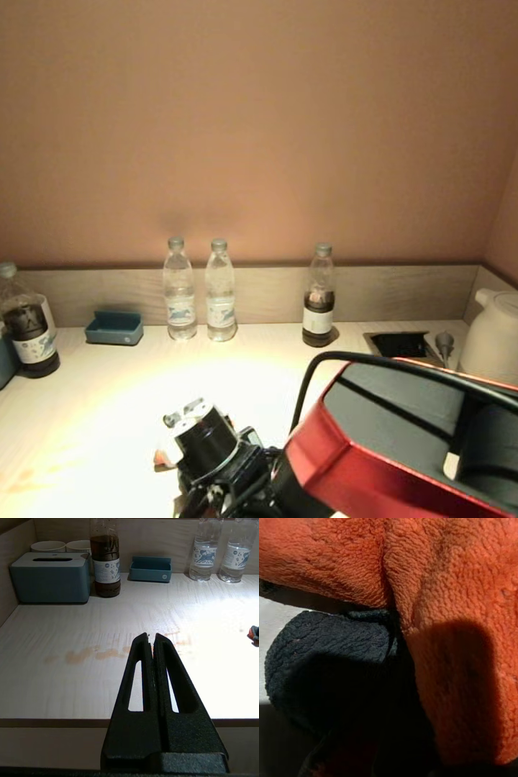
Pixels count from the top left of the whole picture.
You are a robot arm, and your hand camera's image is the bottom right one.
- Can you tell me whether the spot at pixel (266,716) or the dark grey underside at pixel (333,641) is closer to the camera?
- Should be the dark grey underside at pixel (333,641).
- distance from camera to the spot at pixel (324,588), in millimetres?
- Maybe 104 millimetres.
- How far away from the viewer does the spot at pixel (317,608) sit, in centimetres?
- Close to 13.2 centimetres.
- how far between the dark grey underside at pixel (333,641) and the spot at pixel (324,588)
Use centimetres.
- It's about 1.8 centimetres.
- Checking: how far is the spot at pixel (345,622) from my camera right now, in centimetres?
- The depth is 11.1 centimetres.
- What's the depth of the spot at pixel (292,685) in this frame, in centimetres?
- About 10.7 centimetres.
